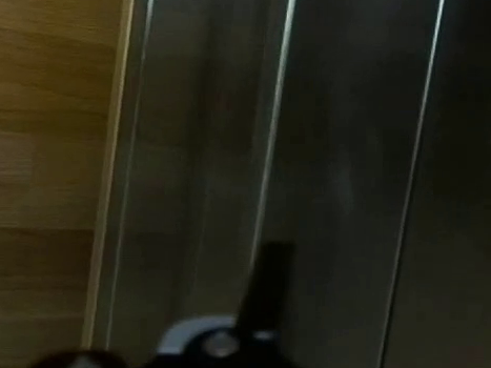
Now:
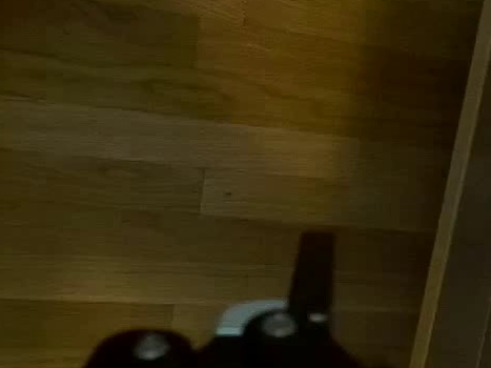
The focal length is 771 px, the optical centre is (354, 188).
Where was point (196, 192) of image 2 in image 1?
out of view
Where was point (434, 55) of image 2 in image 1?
[116, 45]
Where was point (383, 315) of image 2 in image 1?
[80, 321]
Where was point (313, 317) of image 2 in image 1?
on the gripper
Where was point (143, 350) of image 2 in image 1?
on the gripper
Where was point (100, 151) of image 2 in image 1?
out of view
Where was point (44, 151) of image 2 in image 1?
out of view
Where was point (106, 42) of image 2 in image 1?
out of view
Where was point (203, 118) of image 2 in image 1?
out of view
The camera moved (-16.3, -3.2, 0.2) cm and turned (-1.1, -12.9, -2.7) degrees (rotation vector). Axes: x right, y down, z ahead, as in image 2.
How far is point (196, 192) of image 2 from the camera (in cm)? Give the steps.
Match in image 1: out of view, so can't triangulate
Depth by eye ≈ 89.7 cm
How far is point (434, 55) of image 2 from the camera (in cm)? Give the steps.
Match in image 1: (116, 45)
Lens distortion: small
With the camera's turn undone = (116, 45) rotated by (1.1, 12.9, 2.7) degrees = (303, 29)
Shift in x = 303 - 434 = -131 px
Pixels from centre = 303 - 354 = -51 px
Depth = (focal length × move right - pixels from centre × move ahead) / shift = (771 × (-16.3) - (-51) × 0.2) / (-131) = (-12567.3 - (-10.2)) / (-131) = -12557.1 / (-131) = 95.9 cm
